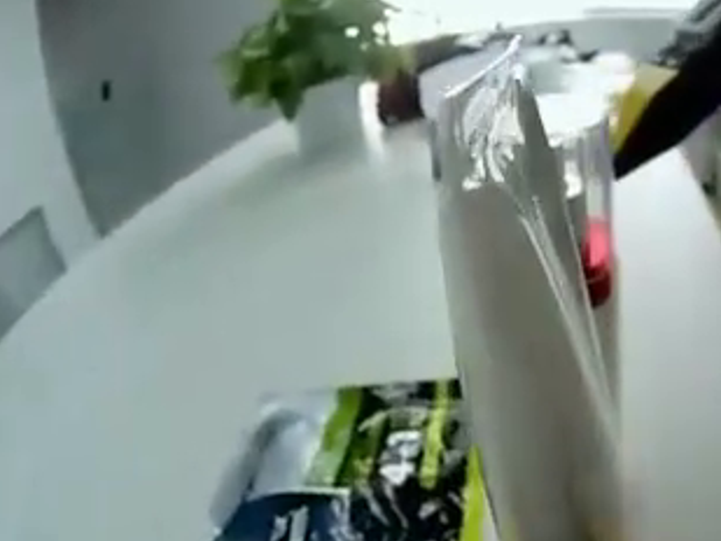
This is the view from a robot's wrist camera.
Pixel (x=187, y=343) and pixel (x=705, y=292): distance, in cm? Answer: 42.8 centimeters.
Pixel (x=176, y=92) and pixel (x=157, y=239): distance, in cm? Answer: 207.9 centimeters.
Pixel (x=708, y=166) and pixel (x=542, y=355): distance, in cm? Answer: 225.4 centimeters.
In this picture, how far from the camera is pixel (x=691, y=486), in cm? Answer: 16.3 centimeters.
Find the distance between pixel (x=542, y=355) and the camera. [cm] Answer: 6.4 centimeters.
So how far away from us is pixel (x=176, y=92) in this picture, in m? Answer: 2.533 meters.
